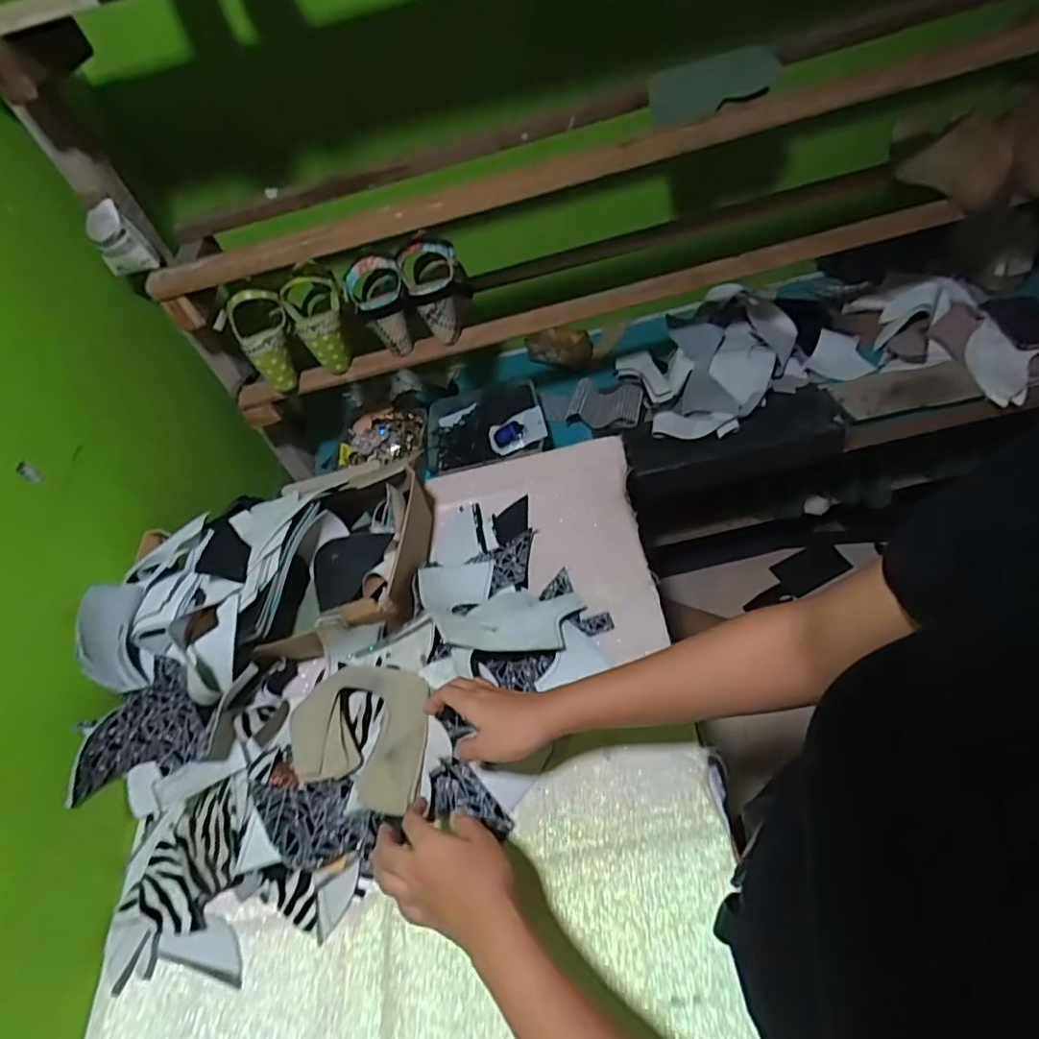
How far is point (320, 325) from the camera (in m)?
0.817
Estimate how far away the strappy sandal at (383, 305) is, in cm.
84.1
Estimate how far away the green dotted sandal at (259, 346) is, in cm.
84.8
